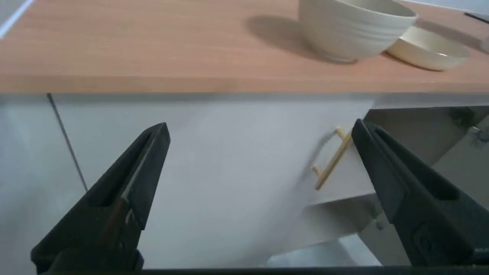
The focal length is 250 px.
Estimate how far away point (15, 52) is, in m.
0.177
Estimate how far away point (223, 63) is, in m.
0.233
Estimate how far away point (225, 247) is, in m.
0.558
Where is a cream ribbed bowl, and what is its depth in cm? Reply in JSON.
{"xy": [355, 26], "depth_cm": 23.8}
